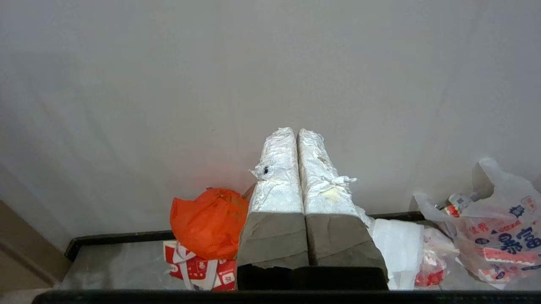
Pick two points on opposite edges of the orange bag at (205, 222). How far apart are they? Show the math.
True size ≈ 18.6 cm
Edges: (198, 255), (214, 188)
Size in the image = √((214 - 198)² + (255 - 188)²) = 69 px
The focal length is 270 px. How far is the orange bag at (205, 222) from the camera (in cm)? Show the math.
Depth = focal length · true size / size in the image = 270 · 18.6 / 69 = 72.8 cm
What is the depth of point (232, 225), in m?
0.70
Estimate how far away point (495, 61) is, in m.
0.60
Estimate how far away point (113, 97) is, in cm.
62.0
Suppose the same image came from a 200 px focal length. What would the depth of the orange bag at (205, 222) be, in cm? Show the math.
Depth = focal length · true size / size in the image = 200 · 18.6 / 69 = 53.9 cm
